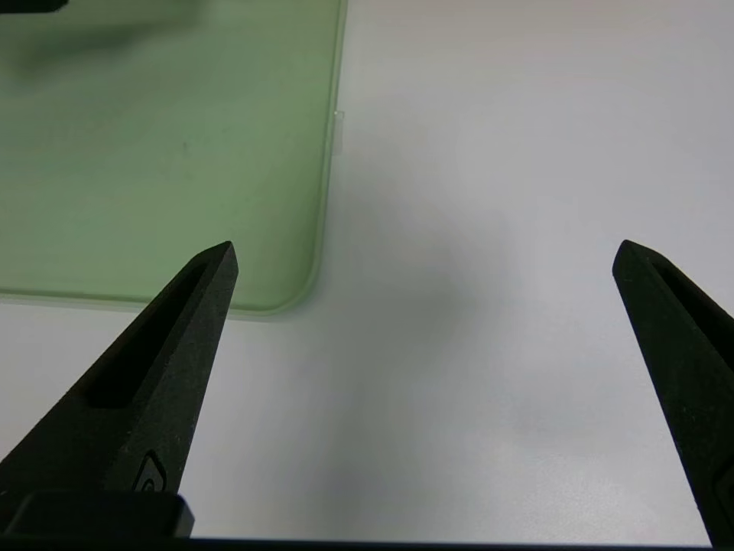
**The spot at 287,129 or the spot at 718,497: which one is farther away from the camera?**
spot at 287,129

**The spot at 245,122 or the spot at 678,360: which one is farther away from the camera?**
spot at 245,122

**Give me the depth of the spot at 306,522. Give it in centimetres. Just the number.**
28.6

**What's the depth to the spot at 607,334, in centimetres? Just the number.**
27.2

